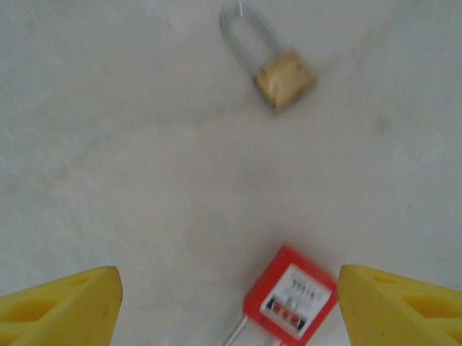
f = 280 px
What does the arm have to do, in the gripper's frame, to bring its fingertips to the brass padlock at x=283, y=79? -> 3.3 centimeters right, 4.9 centimeters up and 10.6 centimeters forward.
